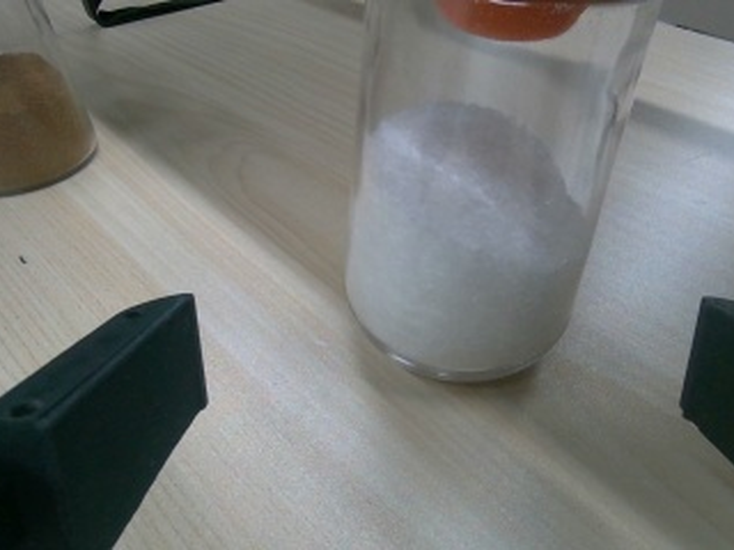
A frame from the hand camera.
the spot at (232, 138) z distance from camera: 204 millimetres
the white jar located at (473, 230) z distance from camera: 99 millimetres
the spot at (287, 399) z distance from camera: 123 millimetres
